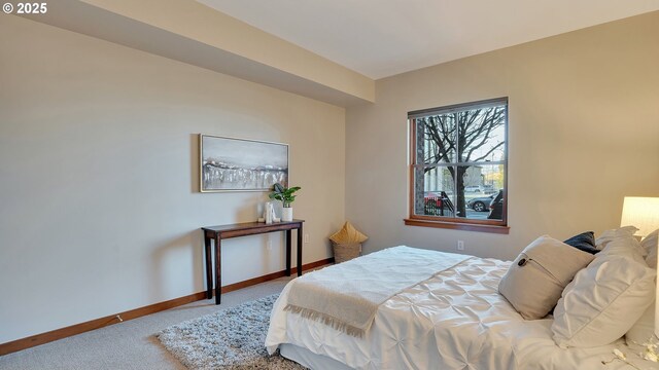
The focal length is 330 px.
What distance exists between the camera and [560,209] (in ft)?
10.9

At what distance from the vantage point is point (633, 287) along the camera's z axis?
50.4 inches

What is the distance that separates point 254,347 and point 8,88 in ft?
8.43

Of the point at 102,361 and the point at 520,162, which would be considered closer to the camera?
the point at 102,361

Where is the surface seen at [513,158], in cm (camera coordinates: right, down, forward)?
(200, -29, 361)

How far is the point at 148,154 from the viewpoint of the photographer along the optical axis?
10.1 feet

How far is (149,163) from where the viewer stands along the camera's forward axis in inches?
121

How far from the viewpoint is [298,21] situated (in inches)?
119

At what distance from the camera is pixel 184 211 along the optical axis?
3.35m

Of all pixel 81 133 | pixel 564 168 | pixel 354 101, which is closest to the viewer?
pixel 81 133

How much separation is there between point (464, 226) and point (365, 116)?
6.80 feet

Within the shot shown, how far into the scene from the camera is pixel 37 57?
2.50 meters

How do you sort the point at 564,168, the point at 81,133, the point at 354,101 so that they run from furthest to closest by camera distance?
the point at 354,101 > the point at 564,168 > the point at 81,133

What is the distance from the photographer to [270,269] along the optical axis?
4164 mm

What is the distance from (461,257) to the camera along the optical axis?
2773 mm

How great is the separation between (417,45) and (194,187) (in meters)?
2.80

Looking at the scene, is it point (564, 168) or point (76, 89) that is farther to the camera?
point (564, 168)

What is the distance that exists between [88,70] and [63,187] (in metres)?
0.98

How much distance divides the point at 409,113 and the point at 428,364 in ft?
11.1

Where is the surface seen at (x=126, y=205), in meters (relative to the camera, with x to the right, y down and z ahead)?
(-1.80, 0.18, 2.94)

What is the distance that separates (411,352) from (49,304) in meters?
2.74

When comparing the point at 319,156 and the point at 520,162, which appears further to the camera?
the point at 319,156

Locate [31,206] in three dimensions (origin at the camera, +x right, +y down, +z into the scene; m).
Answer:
(-2.24, 0.16, 2.49)
